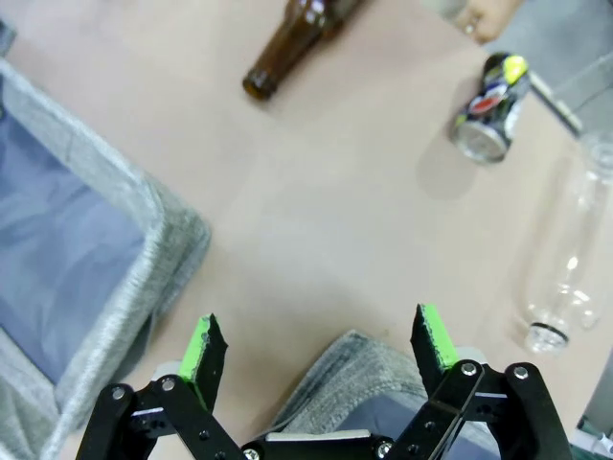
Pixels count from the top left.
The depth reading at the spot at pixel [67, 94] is 11.2 inches.
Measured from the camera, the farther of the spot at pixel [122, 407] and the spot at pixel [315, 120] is the spot at pixel [315, 120].
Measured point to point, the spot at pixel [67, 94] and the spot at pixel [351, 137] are 11.5 inches apart.
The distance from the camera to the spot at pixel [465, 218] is 10.2 inches.
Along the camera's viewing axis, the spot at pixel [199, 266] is 10.1 inches out.
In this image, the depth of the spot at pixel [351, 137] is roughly 10.6 inches.
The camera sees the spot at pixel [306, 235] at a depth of 10.2 inches.
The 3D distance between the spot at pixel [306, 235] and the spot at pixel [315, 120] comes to 3.7 inches.
